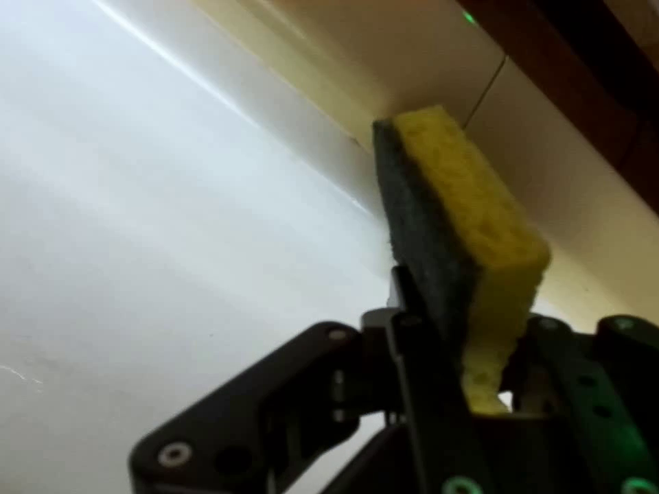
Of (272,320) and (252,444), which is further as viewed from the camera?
(272,320)

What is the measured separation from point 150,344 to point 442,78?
24.6 cm

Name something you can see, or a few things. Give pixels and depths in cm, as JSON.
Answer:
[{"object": "sponge", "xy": [466, 199], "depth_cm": 10.7}]

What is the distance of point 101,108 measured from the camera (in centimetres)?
28.3

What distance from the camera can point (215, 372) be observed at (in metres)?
0.340

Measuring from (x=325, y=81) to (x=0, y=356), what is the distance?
25.5 cm

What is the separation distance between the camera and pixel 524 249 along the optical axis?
9.3cm

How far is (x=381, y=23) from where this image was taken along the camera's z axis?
0.539 feet

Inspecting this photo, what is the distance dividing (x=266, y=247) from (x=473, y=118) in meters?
0.182

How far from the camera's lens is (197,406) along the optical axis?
0.315ft

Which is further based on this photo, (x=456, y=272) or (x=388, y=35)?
(x=388, y=35)

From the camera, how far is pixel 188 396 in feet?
1.104

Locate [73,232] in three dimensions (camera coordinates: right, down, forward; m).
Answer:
(-0.151, -0.009, 0.297)

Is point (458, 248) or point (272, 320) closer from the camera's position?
point (458, 248)

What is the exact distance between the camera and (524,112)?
187 millimetres

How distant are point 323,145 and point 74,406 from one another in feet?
0.786

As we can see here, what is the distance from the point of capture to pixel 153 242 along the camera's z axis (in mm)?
311

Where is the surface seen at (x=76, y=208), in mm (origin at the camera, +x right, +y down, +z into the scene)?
(-148, -22, 295)
